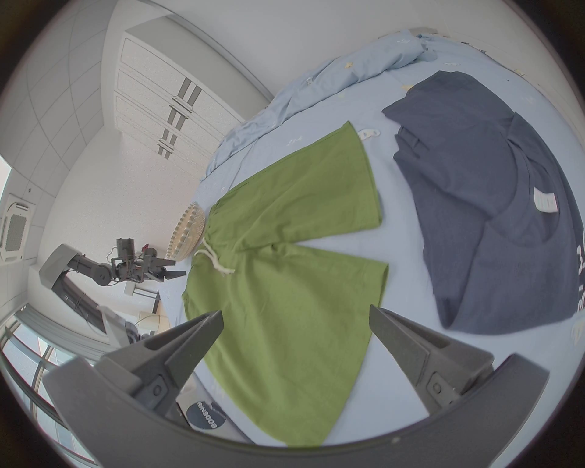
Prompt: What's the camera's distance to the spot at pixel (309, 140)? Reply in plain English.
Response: I'd say 36.7 centimeters.

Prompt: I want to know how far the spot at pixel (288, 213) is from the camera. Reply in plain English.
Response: Somewhere near 26.3 centimeters.

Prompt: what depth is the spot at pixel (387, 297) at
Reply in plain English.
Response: It's 14.0 centimeters away.

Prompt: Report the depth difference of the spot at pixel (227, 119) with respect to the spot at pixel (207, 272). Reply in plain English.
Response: by 79.1 centimeters

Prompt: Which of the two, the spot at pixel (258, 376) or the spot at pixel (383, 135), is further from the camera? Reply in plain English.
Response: The more distant is the spot at pixel (383, 135).

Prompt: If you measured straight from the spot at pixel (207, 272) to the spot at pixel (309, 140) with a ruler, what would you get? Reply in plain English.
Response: About 42.7 centimeters, straight-line.

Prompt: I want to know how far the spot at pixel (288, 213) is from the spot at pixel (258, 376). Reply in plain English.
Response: The distance is about 26.0 centimeters.

